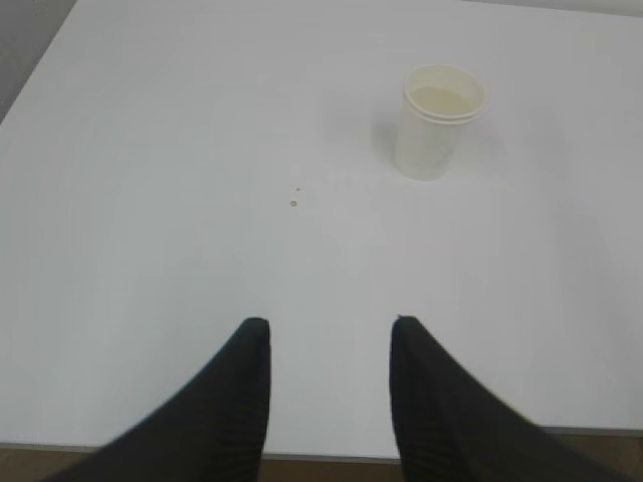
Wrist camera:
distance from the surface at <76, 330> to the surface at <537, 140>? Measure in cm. about 45.8 cm
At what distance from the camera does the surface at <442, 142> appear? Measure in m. about 0.425 m
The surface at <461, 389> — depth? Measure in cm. about 8.5 cm
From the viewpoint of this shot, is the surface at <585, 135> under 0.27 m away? no
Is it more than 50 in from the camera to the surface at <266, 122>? no
